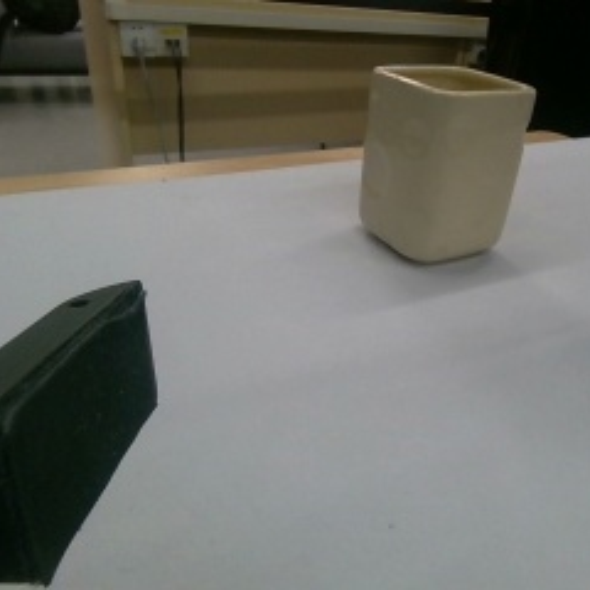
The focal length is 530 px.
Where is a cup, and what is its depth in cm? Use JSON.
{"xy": [451, 111], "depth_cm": 28.5}
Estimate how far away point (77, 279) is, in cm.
28.7
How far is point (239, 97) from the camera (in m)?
1.56
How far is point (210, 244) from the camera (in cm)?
33.8
